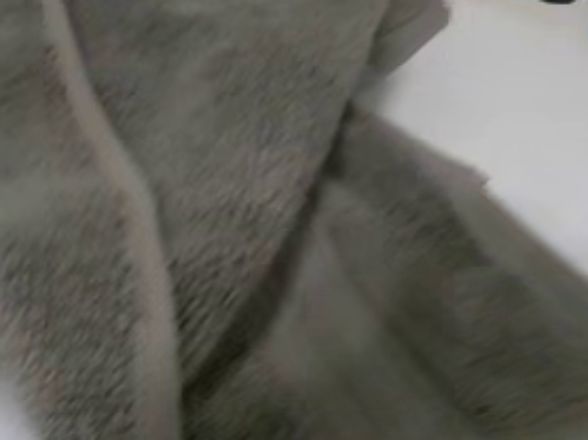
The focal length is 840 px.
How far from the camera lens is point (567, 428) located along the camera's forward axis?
245mm

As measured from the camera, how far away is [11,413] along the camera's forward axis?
236 millimetres

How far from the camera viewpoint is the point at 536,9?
0.566m

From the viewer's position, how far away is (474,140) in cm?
39.4

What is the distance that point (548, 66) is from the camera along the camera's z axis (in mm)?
479

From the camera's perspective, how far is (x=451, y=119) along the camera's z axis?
0.411m
